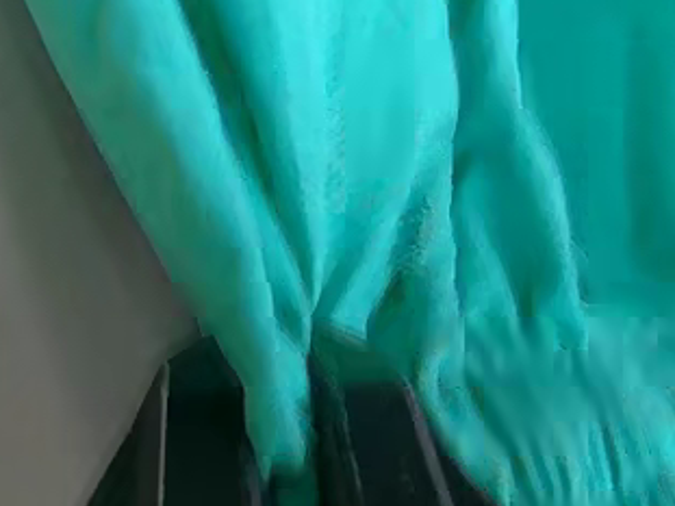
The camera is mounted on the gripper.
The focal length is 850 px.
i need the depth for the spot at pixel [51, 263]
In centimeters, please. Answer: ~8.9 cm
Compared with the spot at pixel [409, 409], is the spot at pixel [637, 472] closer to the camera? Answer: no
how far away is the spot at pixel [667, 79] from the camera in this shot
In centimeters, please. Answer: ~15.8 cm
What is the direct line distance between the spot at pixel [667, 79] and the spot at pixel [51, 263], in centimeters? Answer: ~11.5 cm
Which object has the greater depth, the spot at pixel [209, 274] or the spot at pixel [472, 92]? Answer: the spot at pixel [472, 92]
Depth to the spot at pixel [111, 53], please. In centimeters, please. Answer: ~8.1 cm
